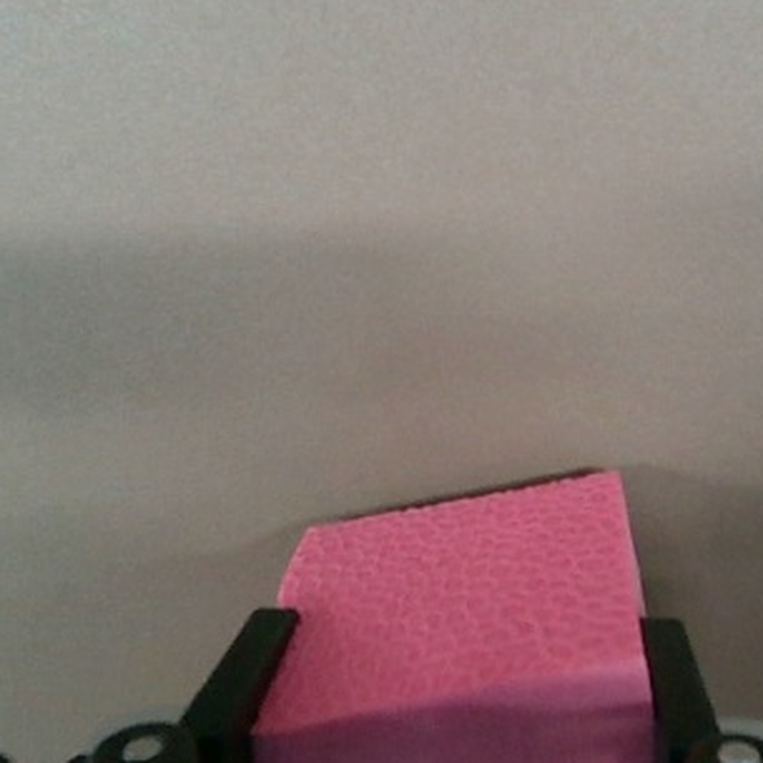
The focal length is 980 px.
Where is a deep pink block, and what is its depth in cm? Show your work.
Pixel: (455, 726)
Edge pixels: (272, 693), (648, 693)
Span in pixels = 648 - 272 = 376 px
Actual span ≈ 5.1 cm
Depth = focal length * actual span / span in pixels = 980 * 5.1 / 376 = 13.3 cm
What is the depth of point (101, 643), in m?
0.194
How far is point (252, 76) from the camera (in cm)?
16.4
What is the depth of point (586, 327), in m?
0.175
